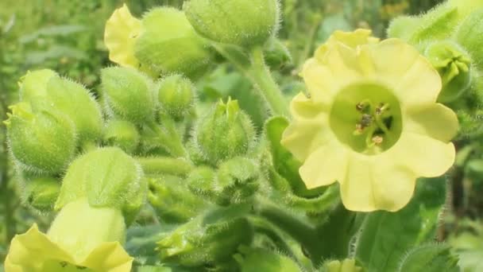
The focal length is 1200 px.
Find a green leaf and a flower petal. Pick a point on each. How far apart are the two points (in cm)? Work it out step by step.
Green leaf: at (286, 158), depth ≈ 14.5 cm
Flower petal: at (376, 185), depth ≈ 13.6 cm
Gap across the image ≈ 1.0 cm
Depth gap = 14.5 − 13.6 = 0.9 cm
Total distance = √(gap across the image² + depth gap²) = √(1.0² + 0.9²) = 1.3 cm
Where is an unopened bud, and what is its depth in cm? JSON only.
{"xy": [40, 138], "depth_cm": 14.9}
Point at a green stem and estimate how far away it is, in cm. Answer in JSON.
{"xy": [267, 83], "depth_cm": 16.1}
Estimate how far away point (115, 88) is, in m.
0.158
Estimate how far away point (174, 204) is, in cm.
15.5
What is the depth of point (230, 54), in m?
0.165
